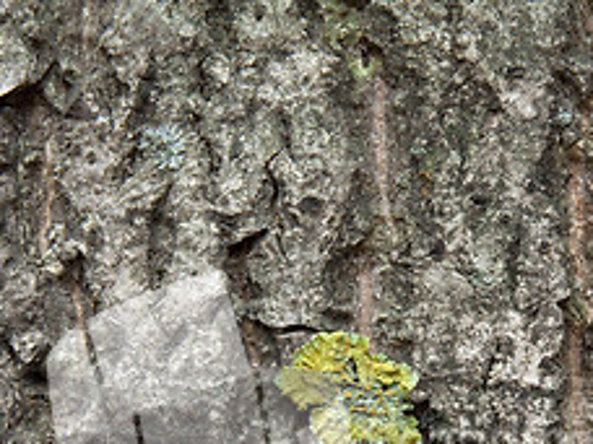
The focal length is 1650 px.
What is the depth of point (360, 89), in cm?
32.8
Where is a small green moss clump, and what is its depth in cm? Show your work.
Location: (352, 393)
Edges: (295, 357), (420, 440)
Apparent size = √((420 − 295)² + (440 − 357)²) = 150 px
Physical size ≈ 3.0 cm
Depth = focal length × physical size / apparent size = 1650 × 3.0 / 150 = 33.0 cm
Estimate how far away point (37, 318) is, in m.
0.335
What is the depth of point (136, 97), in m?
0.329
